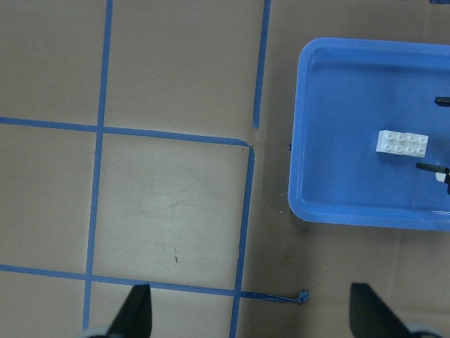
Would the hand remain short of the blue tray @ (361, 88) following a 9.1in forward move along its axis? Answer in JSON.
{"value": true}

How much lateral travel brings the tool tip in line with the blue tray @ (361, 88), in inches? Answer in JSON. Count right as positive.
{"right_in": 7.5}

